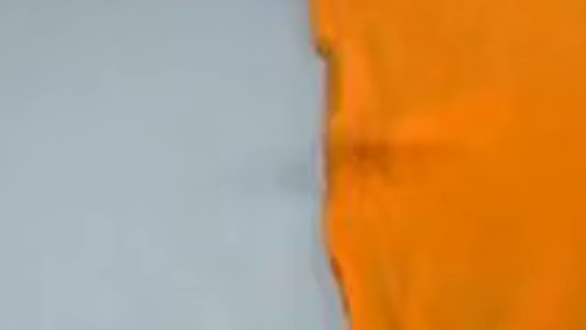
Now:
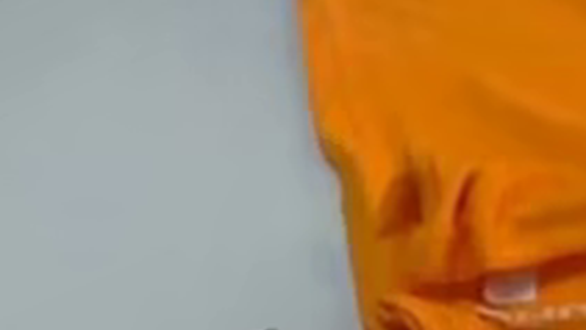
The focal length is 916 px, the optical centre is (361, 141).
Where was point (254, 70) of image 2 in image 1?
[259, 62]
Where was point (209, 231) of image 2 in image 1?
[213, 184]
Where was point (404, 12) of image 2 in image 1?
[392, 12]
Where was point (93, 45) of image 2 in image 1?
[124, 46]
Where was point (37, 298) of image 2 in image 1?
[72, 235]
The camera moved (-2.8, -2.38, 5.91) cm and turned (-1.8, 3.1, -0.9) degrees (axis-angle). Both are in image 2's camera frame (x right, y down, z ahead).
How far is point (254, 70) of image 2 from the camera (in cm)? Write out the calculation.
Match in image 1: (259, 62)
Lens distortion: small
With the camera's turn undone = (259, 62) rotated by (1.8, -3.1, 0.9) degrees = (210, 30)
Shift in x = 210 − 254 = -44 px
Pixels from centre = 210 − 361 = -151 px
Depth = (focal length × move right − pixels from centre × move ahead) ÷ shift = (916 × (-2.8) − (-151) × 5.91) ÷ (-44) = (-2564.8 − (-892.41)) ÷ (-44) = -1672.39 ÷ (-44) = 38.0 cm
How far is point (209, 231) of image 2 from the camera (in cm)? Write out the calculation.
Match in image 1: (213, 184)
Lens distortion: small
With the camera's turn undone = (213, 184) rotated by (1.8, -3.1, 0.9) degrees = (161, 153)
Shift in y = 153 − 231 = -78 px
Pixels from centre = 153 − 141 = 12 px
Depth = (focal length × move down − pixels from centre × move ahead) ÷ shift = (916 × (-2.38) − 12 × 5.91) ÷ (-78) = (-2180.08 − 70.92) ÷ (-78) = -2251 ÷ (-78) = 28.9 cm
